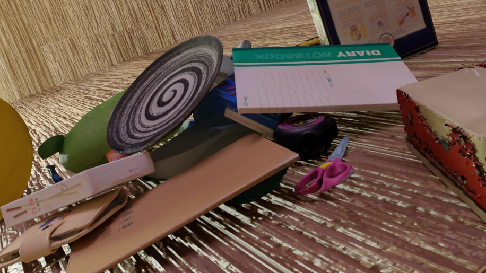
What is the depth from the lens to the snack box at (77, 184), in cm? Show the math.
Opposite edges: (2, 216), (152, 160)
True size across the view ≈ 17.1 cm
Size in pixels = sqrt((152 - 2)^2 + (216 - 160)^2) = 160 px
Focal length ≈ 490 px
Distance = focal length * true size / size in pixels = 490 * 17.1 / 160 = 52.4 cm
